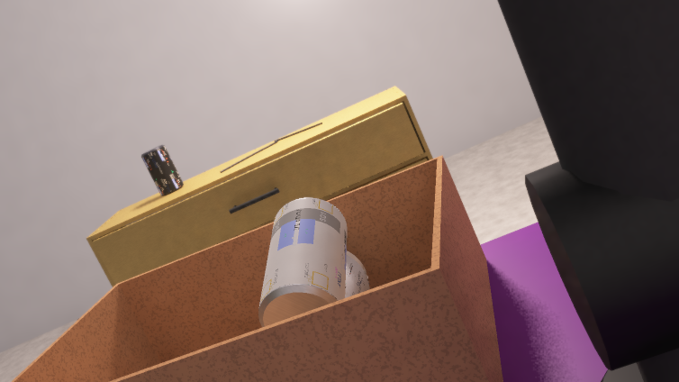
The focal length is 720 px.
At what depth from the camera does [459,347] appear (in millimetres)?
460

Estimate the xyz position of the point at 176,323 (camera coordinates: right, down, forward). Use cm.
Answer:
(-18.6, 15.2, 82.5)

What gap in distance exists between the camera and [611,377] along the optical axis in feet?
1.37

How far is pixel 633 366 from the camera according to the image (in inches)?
16.50

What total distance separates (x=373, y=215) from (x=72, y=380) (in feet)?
1.11

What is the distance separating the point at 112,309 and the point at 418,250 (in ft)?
1.12

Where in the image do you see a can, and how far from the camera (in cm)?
(303, 260), 55.9 cm

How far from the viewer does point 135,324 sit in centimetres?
82.3

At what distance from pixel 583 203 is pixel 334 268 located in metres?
0.27

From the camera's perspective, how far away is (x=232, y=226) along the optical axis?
68.22 inches

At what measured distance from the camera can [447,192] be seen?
645mm

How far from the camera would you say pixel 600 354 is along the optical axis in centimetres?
37.3

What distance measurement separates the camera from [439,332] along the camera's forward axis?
18.07 inches

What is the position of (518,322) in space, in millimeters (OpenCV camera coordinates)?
(148, 108, 601)

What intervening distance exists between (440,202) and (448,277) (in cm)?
12.2
